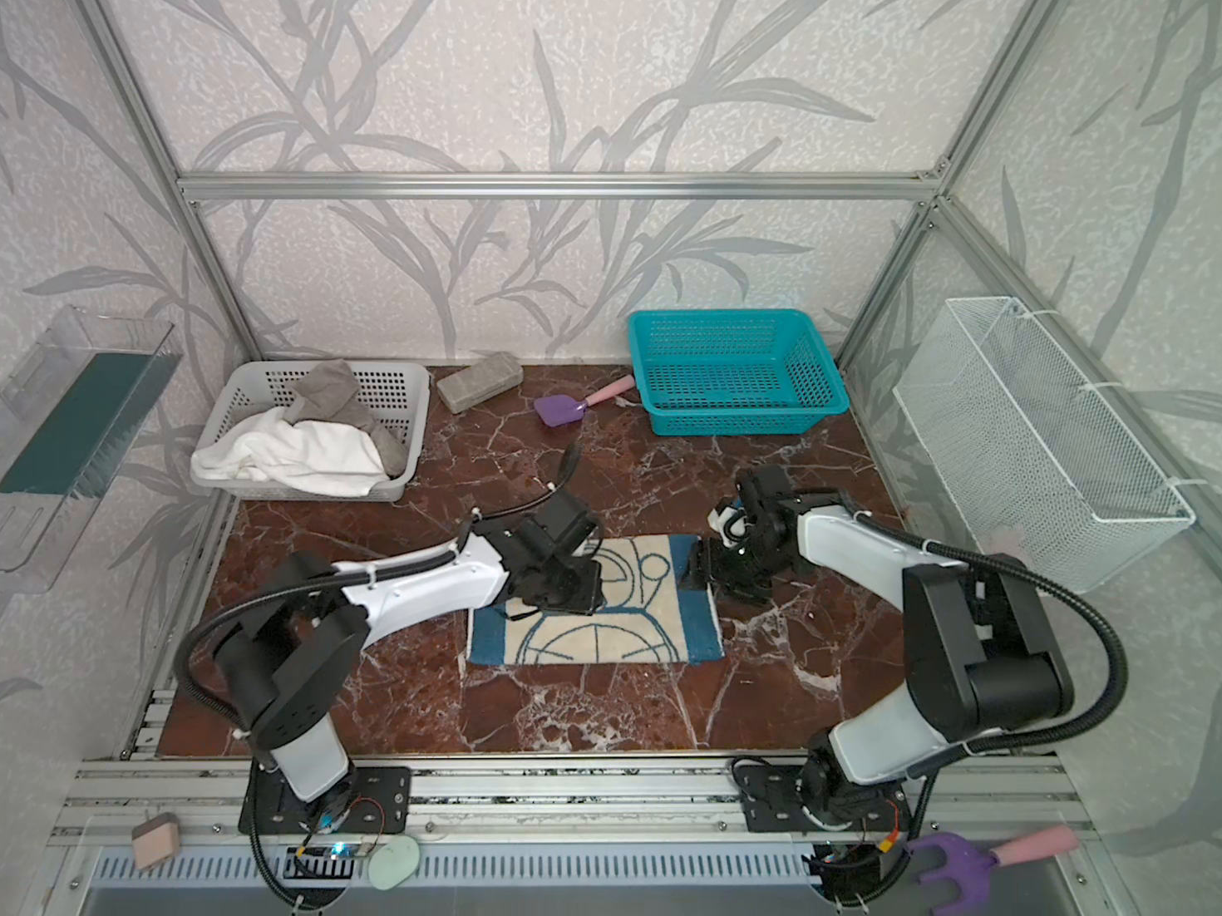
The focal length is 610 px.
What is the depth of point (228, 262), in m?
1.09
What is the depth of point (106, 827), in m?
0.74
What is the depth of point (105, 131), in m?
0.84
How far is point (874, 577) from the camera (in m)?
0.57
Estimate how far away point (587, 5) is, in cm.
80.1
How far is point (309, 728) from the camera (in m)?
0.49
